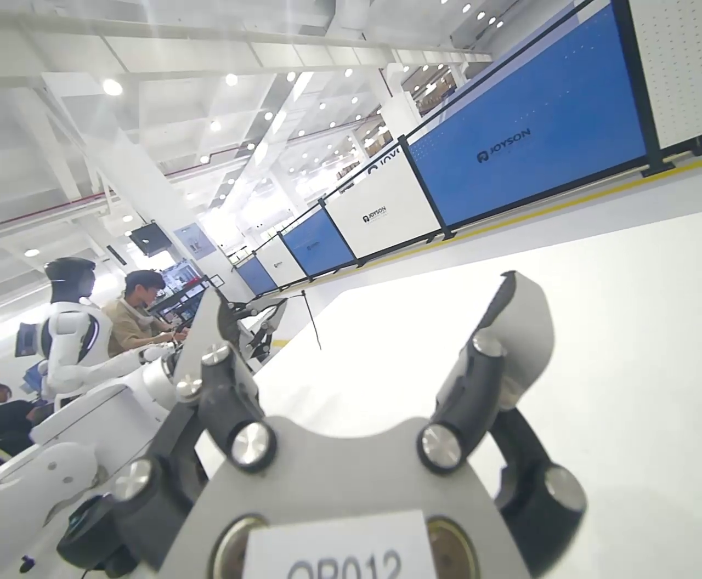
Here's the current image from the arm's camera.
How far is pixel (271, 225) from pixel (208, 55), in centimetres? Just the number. 291.0
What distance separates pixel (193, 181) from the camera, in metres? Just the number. 4.754
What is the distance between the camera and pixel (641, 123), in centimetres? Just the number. 143.2
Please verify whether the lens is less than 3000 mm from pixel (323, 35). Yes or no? No.
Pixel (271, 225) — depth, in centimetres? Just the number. 553.5
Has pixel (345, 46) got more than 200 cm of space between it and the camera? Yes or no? Yes.
